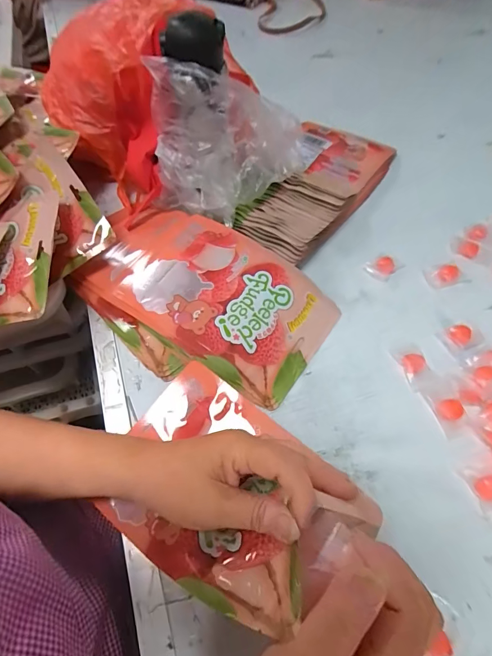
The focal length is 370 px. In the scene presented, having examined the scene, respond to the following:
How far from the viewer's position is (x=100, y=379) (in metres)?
0.38

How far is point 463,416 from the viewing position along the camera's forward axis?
14.90 inches

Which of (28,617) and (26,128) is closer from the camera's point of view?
(28,617)

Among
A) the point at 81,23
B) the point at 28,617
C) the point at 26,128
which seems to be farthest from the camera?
the point at 26,128

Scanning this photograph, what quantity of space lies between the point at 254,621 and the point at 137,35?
57.9cm

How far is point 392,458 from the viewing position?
0.36 m

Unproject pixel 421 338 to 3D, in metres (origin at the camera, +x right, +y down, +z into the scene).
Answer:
(0.192, 0.012, 0.430)

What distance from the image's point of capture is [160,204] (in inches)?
19.29

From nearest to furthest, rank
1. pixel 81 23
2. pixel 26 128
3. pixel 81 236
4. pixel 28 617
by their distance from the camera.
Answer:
pixel 28 617 < pixel 81 236 < pixel 81 23 < pixel 26 128

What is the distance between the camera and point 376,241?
50.2cm

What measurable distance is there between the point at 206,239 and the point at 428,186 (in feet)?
1.14

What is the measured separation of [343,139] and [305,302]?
30.6 cm

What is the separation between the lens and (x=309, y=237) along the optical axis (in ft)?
1.49

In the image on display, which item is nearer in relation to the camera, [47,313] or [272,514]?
[272,514]

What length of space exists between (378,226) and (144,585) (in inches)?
19.09

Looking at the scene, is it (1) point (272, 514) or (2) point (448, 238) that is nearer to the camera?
(1) point (272, 514)

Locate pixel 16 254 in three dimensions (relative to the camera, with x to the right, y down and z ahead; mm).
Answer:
(-246, -78, 374)

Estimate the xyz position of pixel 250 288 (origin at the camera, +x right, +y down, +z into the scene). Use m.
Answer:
(0.003, -0.045, 0.420)

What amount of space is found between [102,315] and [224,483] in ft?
0.88

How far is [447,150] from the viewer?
0.61 m

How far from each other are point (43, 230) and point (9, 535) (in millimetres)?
294

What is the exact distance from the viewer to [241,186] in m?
0.45

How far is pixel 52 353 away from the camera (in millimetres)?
521
